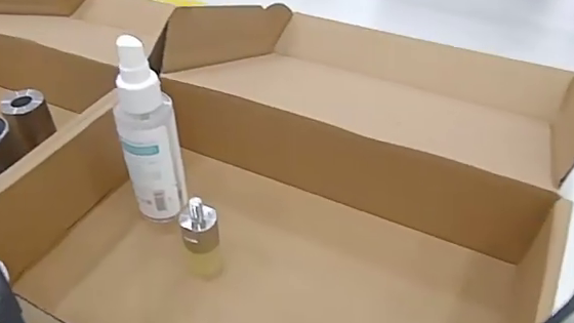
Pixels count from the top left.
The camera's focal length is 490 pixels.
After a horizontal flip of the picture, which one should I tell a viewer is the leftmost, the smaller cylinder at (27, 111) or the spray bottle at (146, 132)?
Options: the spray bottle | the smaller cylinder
the spray bottle
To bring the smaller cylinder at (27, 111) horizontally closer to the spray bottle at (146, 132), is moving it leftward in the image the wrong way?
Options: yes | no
yes
